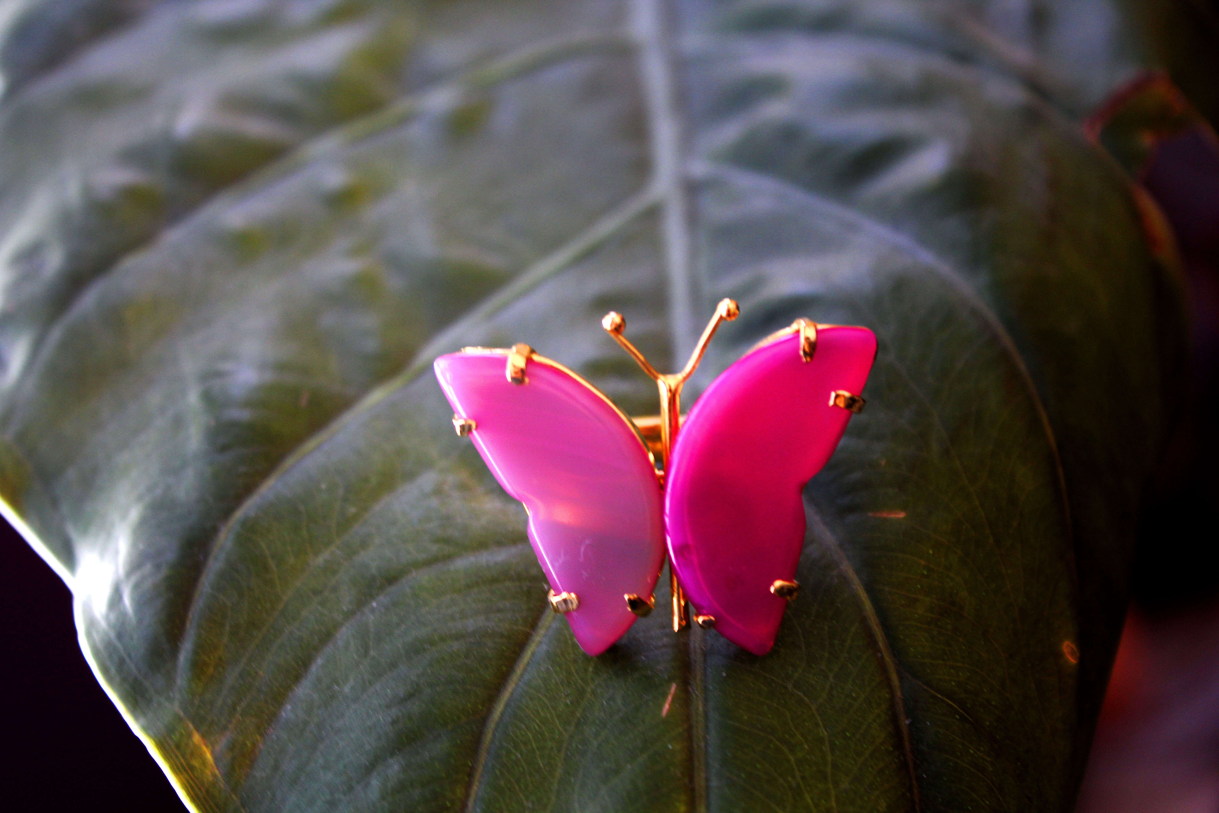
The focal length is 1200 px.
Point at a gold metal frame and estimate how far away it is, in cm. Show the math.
Location: (662, 427)
Edge pixels: (574, 610), (724, 299)
Size in the image = sqrt((724 - 574)**2 + (610 - 299)**2) = 345 px
Physical size ~ 2.4 cm
Distance = focal length * physical size / size in the image = 1200 * 2.4 / 345 = 8.3 cm
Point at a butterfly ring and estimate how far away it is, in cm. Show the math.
Location: (664, 474)
Edge pixels: (500, 482), (829, 456)
Size in the image = sqrt((829 - 500)**2 + (482 - 456)**2) = 330 px
Physical size ~ 2.2 cm
Distance = focal length * physical size / size in the image = 1200 * 2.2 / 330 = 8.0 cm
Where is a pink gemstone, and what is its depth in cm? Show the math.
Location: (757, 476)
Edge pixels: (706, 615), (823, 327)
Size in the image = sqrt((823 - 706)**2 + (615 - 327)**2) = 311 px
Physical size ~ 2.1 cm
Distance = focal length * physical size / size in the image = 1200 * 2.1 / 311 = 8.1 cm
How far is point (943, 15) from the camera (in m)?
0.113
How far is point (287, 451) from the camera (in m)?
0.088
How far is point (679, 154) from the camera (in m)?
0.107
